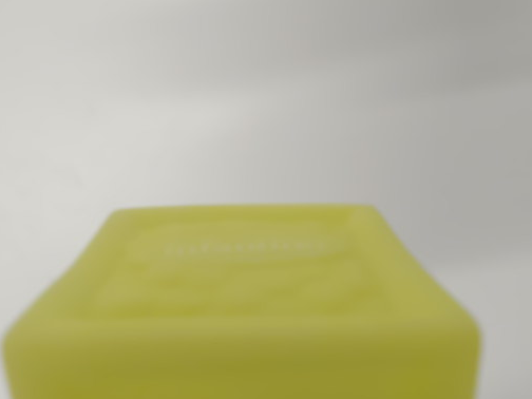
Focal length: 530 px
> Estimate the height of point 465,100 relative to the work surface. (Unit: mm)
0
